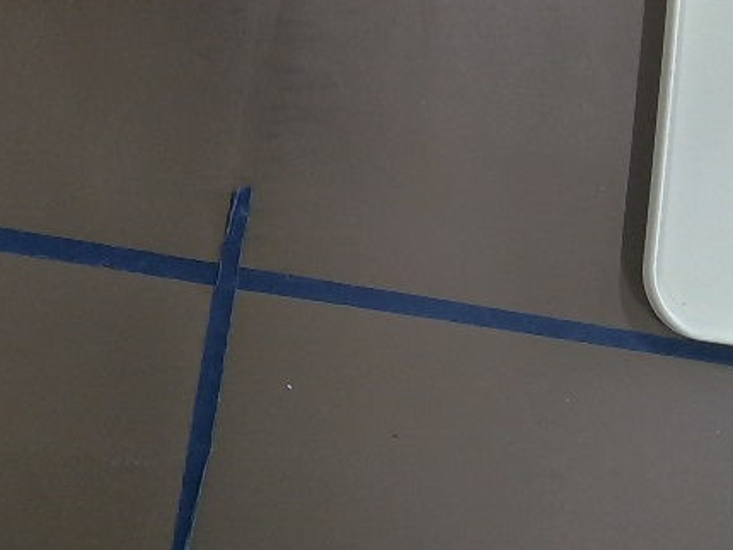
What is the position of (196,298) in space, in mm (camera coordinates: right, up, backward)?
(-71, -10, -340)

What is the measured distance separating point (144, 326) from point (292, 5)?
15.5cm

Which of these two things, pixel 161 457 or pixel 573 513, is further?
pixel 573 513

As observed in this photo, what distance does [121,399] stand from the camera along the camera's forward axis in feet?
1.081

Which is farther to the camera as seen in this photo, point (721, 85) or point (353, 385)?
point (721, 85)

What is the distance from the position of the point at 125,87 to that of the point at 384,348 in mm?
157

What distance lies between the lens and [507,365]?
37.3 cm

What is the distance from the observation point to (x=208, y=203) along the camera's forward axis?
34.4cm

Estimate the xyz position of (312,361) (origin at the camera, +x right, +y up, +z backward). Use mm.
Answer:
(-23, -38, -350)

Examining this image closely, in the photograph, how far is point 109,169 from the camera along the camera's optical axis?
33.5 centimetres

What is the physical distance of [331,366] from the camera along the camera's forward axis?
35.2 cm

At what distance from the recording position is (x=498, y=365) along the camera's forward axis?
0.372 meters

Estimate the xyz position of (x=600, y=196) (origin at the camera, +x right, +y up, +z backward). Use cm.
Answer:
(11.7, 3.9, -39.2)

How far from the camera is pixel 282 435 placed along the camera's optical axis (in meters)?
0.345

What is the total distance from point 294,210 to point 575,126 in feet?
0.486

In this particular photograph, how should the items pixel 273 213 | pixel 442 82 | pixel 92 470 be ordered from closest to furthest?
1. pixel 92 470
2. pixel 273 213
3. pixel 442 82

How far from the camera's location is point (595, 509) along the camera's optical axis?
380 millimetres

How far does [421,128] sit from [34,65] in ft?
0.543

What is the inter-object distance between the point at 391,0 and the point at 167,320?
0.178 m

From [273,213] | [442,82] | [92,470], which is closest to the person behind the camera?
[92,470]

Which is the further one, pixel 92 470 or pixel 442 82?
pixel 442 82

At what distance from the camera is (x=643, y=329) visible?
0.393 meters

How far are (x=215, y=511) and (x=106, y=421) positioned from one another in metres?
0.058
